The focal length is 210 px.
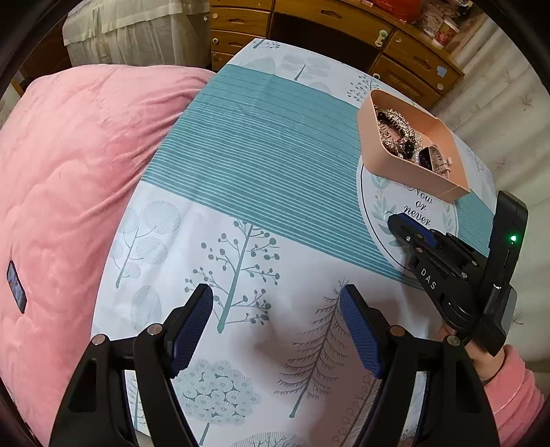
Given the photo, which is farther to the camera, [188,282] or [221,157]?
[221,157]

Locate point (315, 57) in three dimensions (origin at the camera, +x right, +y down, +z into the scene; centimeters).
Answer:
(7.8, -32.5, 28.6)

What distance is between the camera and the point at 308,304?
19.2 cm

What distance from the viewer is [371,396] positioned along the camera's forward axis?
0.175 metres

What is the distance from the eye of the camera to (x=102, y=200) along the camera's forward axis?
12.36 inches

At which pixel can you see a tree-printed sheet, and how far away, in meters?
(240, 213), 0.203 meters

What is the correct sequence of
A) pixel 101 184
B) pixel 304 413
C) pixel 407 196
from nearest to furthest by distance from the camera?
pixel 304 413, pixel 407 196, pixel 101 184

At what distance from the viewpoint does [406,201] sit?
23.5cm

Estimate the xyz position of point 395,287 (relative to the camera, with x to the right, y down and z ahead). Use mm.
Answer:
(139, 62, 208)

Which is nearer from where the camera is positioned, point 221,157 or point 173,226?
point 173,226

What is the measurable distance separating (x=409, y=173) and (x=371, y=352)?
0.227 m

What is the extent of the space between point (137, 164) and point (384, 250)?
0.454 meters

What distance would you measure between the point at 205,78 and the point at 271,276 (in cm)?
50.4

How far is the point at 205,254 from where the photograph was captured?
19.0 cm

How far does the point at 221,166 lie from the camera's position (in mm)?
212

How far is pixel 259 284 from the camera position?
0.190 m

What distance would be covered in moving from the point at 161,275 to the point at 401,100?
15.08 inches

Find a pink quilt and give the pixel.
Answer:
(69, 165)

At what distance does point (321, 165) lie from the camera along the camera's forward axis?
0.227m
